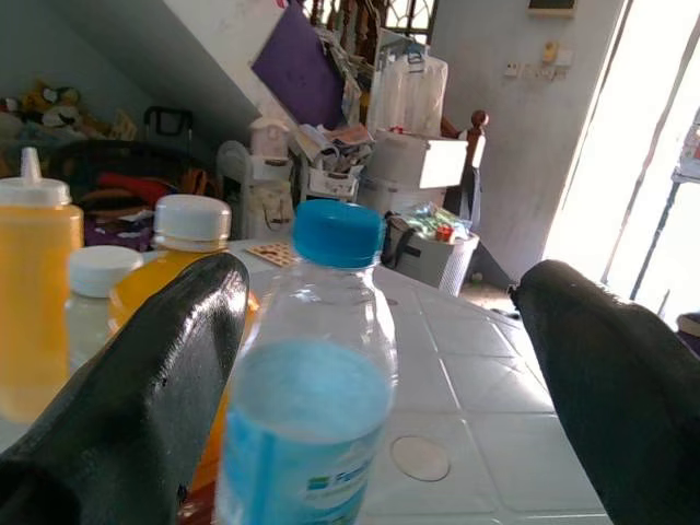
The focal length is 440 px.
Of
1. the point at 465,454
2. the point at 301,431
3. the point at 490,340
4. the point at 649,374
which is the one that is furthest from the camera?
the point at 490,340

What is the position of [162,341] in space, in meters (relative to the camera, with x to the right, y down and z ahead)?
(-0.027, 0.012, 0.065)

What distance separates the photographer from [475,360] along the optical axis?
0.533 metres

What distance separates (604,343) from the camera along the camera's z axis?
0.073 m

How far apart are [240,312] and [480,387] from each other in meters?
0.432

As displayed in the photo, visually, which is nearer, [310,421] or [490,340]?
[310,421]

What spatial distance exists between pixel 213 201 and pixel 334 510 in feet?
0.453

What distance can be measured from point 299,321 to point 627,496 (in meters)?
0.101

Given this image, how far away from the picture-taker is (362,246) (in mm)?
148

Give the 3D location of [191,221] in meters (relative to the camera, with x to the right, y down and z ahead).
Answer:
(-0.067, -0.016, 0.190)

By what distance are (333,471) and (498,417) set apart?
0.336 meters

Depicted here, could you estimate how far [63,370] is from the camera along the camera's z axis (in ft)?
1.026

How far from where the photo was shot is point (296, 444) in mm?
137

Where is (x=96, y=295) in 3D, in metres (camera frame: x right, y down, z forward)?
(-0.143, 0.021, 0.252)

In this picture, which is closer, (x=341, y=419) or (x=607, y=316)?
(x=607, y=316)

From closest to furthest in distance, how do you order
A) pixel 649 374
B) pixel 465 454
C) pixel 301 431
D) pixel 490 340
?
1. pixel 649 374
2. pixel 301 431
3. pixel 465 454
4. pixel 490 340

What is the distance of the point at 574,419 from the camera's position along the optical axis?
8.2cm

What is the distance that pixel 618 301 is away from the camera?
7.8cm

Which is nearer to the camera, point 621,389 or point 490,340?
point 621,389

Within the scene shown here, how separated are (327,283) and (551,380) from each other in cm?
8.0

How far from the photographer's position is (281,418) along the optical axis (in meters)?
0.138

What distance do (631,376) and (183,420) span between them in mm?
68

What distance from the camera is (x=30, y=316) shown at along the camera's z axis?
11.41 inches
